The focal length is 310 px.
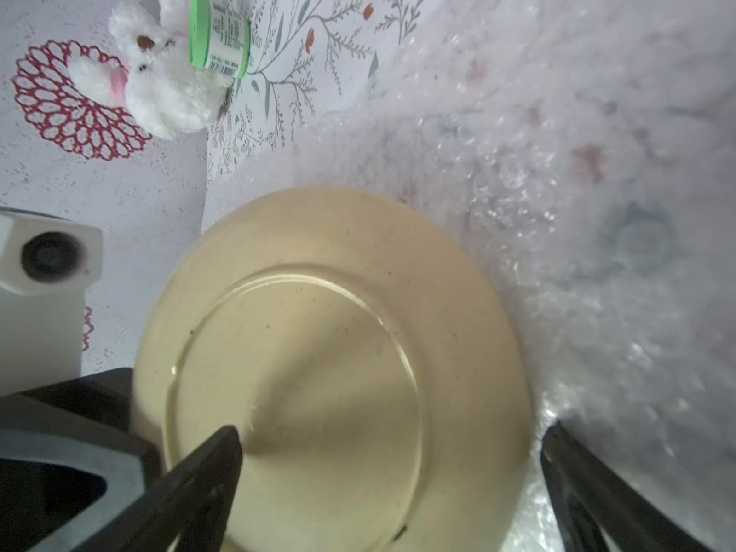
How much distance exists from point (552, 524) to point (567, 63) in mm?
134

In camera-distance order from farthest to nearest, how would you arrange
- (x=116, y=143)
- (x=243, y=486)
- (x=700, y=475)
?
1. (x=116, y=143)
2. (x=243, y=486)
3. (x=700, y=475)

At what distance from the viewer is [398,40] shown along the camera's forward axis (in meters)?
0.153

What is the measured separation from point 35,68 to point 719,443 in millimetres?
821

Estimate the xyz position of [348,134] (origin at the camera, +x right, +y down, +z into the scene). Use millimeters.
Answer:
(-11, -82, 192)

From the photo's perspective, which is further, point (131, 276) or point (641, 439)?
point (131, 276)

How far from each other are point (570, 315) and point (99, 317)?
2.532 feet

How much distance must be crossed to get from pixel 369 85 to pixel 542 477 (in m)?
0.188

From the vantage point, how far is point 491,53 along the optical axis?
110 mm

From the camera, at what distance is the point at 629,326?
7.7cm

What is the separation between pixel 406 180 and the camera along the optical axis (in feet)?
0.486

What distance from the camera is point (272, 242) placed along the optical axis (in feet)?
0.316

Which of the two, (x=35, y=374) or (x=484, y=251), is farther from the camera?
(x=35, y=374)

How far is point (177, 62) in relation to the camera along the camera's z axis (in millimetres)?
393

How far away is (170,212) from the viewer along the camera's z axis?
0.647m

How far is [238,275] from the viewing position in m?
0.098

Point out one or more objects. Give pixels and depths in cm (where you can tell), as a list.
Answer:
- cream plate (336, 311)
- green tub (221, 35): 34.8 cm

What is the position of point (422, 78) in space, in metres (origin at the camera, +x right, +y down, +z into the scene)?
(0.026, -0.085, 0.139)
